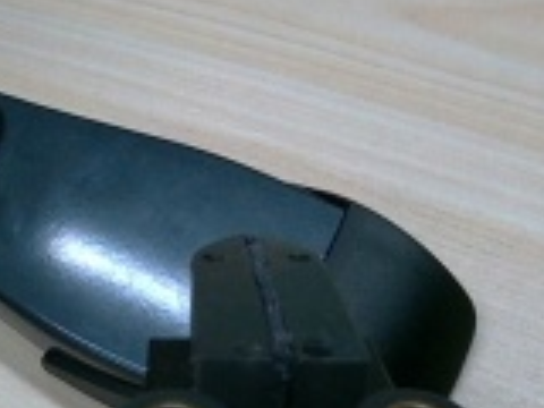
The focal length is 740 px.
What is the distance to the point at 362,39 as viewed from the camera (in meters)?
0.18

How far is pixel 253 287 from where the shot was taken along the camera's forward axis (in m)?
0.09

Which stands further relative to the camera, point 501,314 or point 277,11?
point 277,11

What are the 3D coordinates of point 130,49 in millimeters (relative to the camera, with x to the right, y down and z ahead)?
(-37, -39, 190)

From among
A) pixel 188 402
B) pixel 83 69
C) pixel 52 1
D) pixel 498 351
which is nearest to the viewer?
pixel 188 402

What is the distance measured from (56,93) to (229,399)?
0.420 ft

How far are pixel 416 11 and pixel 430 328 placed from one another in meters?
0.10

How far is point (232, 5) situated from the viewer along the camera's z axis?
197 millimetres

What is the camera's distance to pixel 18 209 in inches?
5.27

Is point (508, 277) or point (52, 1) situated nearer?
point (508, 277)

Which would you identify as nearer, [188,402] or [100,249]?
[188,402]

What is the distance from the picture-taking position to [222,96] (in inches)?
6.86

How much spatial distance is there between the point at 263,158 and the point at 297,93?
0.82 inches

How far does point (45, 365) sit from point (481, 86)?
10.9 centimetres

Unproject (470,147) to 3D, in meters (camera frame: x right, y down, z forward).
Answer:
(0.040, -0.011, 0.157)

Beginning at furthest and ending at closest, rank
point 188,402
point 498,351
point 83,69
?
point 83,69
point 498,351
point 188,402

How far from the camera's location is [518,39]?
0.580 feet

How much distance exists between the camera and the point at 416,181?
0.15 m

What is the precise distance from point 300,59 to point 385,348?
3.62 inches

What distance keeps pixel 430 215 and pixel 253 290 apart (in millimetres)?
67

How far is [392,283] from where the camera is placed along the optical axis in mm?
120

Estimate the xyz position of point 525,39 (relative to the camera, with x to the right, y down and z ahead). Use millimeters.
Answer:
(56, -37, 177)

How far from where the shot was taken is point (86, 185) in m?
0.14
